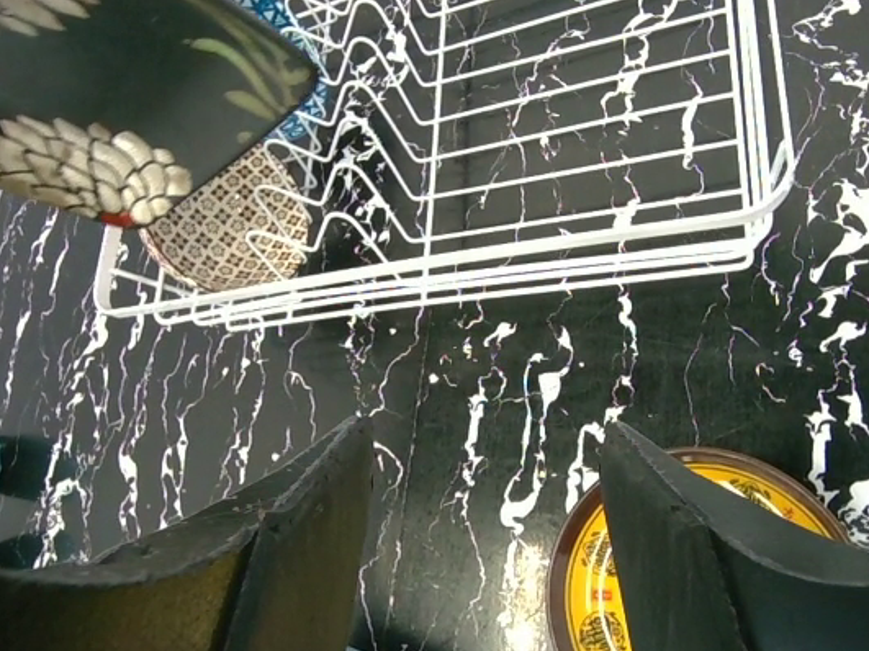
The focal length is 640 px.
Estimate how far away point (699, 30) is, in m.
0.40
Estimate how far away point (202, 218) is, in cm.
41.4
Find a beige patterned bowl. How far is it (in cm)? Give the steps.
Position in the image: (198, 244)
Opposite edges: (180, 279), (291, 198)
Apparent size = √((291 − 180)² + (279 − 198)²) = 137 px
Physical size ≈ 8.8 cm
Distance from the camera = focal length × physical size / apparent size = 640 × 8.8 / 137 = 41.1 cm
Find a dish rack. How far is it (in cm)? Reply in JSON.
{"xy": [544, 125], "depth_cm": 42.8}
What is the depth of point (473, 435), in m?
0.40
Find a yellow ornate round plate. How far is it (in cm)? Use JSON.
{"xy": [585, 601], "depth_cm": 33.6}
